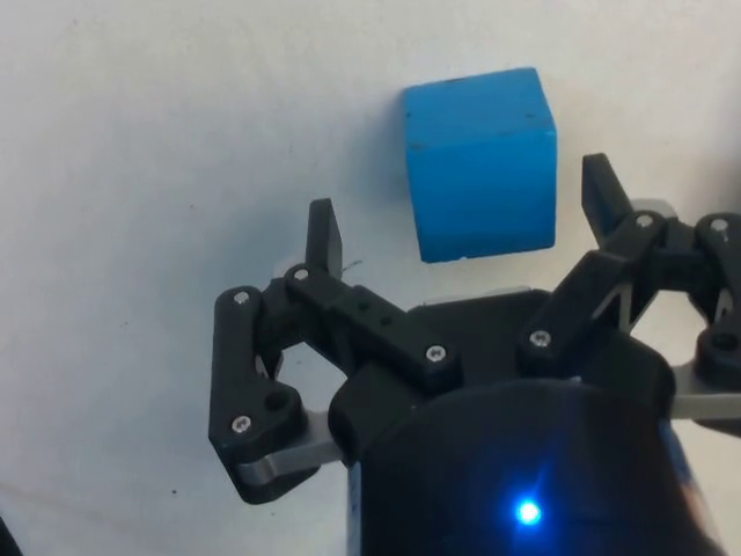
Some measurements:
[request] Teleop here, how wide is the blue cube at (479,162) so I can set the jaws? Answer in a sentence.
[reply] The physical width of the blue cube at (479,162) comes out to 2.0 in.
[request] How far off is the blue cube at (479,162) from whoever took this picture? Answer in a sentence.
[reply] The photo places the blue cube at (479,162) at a depth of 9.3 in.
